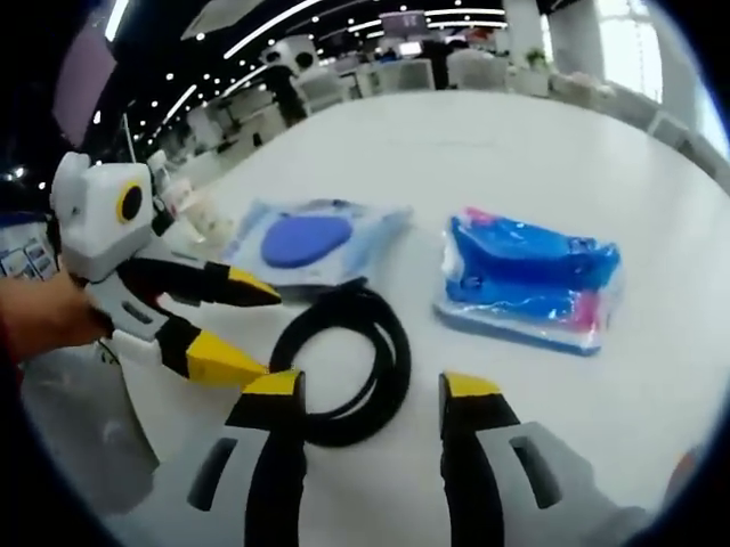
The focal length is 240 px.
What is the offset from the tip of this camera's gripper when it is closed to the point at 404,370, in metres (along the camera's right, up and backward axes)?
(0.009, -0.005, -0.006)

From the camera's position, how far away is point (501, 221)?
0.573 ft

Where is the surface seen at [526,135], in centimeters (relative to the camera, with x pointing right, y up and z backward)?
(28.8, 24.8, -32.7)

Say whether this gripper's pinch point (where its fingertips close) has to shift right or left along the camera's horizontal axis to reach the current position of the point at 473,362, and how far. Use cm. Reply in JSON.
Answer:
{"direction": "right", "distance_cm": 5.2}

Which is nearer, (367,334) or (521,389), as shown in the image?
(521,389)

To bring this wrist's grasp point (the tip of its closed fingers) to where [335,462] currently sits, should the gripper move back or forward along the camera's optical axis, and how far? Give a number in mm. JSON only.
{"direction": "back", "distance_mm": 19}

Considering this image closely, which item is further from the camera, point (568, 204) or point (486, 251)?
point (568, 204)

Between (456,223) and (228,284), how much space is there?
6.57 inches

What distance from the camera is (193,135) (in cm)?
336.3

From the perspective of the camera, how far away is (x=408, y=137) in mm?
397

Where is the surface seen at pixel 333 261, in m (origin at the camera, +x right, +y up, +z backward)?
(-0.031, 0.006, -0.205)

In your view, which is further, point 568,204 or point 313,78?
point 313,78

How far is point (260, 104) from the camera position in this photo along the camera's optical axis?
12.317 ft

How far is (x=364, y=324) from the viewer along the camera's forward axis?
6.47 inches

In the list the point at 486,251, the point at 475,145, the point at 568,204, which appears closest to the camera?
the point at 486,251

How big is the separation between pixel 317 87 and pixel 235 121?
9.471 feet

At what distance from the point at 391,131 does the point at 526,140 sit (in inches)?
10.59

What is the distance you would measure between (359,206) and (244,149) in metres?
5.077

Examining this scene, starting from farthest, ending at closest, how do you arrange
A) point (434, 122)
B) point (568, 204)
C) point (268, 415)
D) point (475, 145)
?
point (434, 122) > point (475, 145) > point (568, 204) > point (268, 415)

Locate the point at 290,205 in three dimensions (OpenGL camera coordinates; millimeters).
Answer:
(-104, 83, -298)

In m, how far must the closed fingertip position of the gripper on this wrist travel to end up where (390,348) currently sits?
0.021

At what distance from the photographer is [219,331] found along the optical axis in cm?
19.9

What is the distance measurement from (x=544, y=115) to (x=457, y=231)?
596 millimetres

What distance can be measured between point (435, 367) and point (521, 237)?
0.385 ft

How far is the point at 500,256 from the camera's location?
146 mm

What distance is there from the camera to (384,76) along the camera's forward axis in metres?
1.724

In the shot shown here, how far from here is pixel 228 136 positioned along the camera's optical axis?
3.874 m
